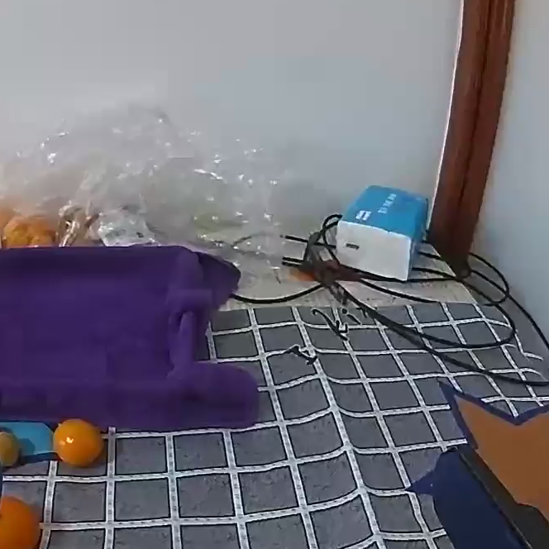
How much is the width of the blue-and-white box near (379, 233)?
I'd say 9.4 centimetres.
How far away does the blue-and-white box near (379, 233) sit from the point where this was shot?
I'd estimate 54.3 centimetres.
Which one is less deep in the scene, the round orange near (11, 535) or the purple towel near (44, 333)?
The round orange sits closer.
